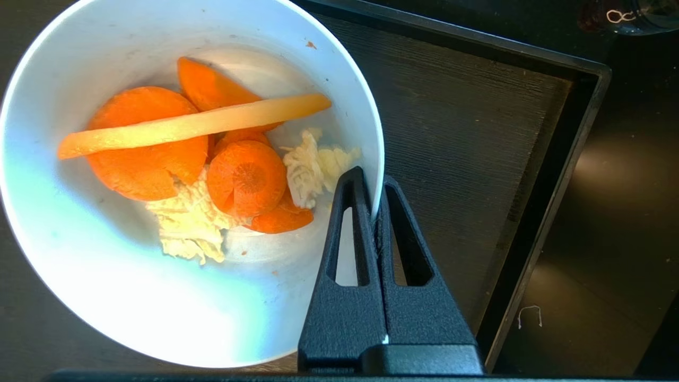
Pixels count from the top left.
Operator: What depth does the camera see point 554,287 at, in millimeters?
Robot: 194 millimeters
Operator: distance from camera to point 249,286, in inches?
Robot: 6 inches
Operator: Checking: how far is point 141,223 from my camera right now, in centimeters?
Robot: 16 centimeters
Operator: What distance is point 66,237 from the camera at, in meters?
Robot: 0.13 meters
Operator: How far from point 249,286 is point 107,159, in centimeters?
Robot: 8 centimeters
